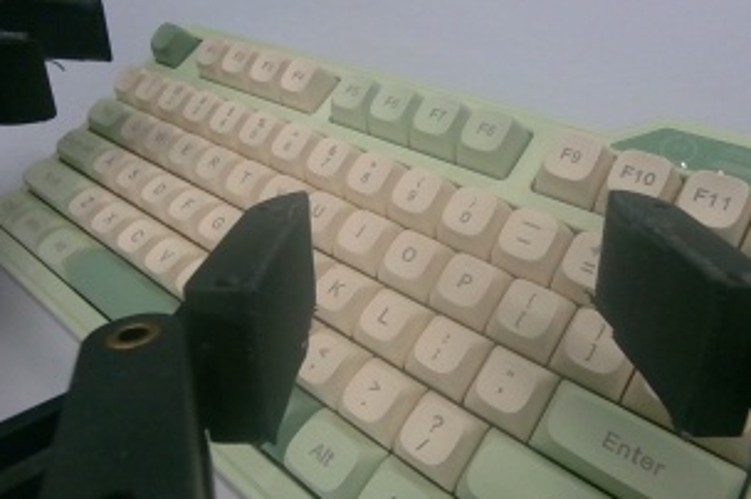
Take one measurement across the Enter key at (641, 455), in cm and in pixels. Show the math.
True size ≈ 1.6 cm
Edge pixels: (620, 497), (655, 429)
Size in the image = √((655 − 620)² + (497 − 429)²) = 76 px
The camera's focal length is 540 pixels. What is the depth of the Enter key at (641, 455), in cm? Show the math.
Depth = focal length × true size ÷ size in the image = 540 × 1.6 ÷ 76 = 11.4 cm
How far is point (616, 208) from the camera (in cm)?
9.6
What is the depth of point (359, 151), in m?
0.18
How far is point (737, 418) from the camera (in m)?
0.07
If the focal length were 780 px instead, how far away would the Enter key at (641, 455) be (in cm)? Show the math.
Depth = focal length × true size ÷ size in the image = 780 × 1.6 ÷ 76 = 16.4 cm
